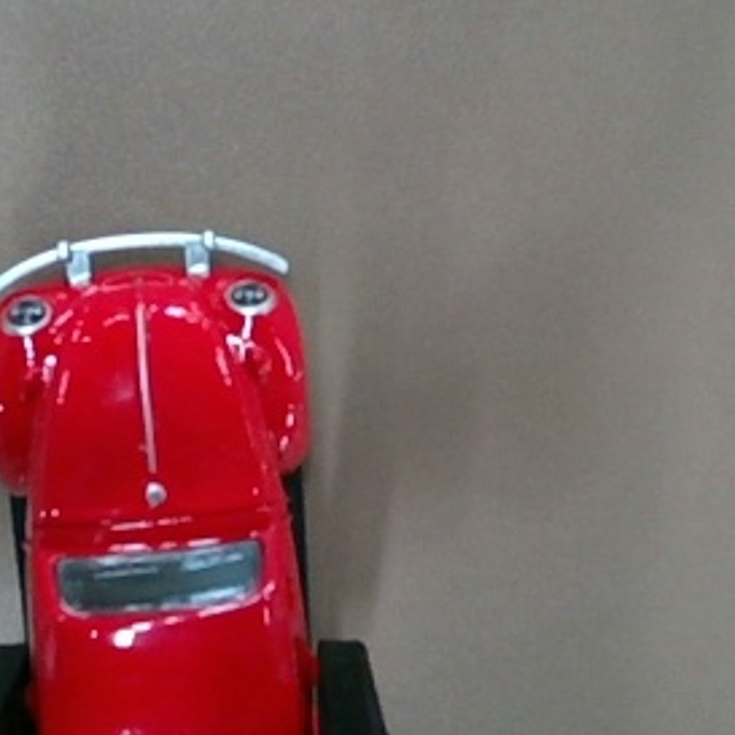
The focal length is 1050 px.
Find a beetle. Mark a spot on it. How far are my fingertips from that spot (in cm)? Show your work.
Where the fingertips would meet: pixel (177, 699), depth ≈ 16.4 cm
Beetle: pixel (146, 415), depth ≈ 14.0 cm
Ahead = object depth − fingertip depth = 14.0 − 16.4 = -2.4 cm
Right of the fingertips ≈ -0.2 cm
Down from the fingertips ≈ -4.7 cm
Total distance = √(ahead² + right² + down²) = √((-2.4)² + (-0.2)² + (-4.7)²) = 5.3 cm
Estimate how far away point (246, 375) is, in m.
0.147
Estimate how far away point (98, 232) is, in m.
0.162
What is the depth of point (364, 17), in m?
0.162
